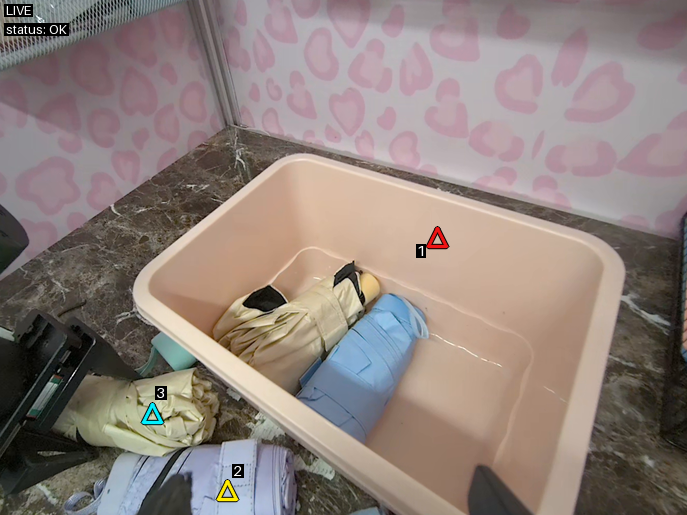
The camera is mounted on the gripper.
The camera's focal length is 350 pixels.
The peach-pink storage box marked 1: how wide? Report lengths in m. Roughly 0.289 m.
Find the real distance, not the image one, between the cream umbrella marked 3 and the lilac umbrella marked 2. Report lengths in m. About 0.086 m, straight-line.
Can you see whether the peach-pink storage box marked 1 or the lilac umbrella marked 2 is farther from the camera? The peach-pink storage box is the farther one.
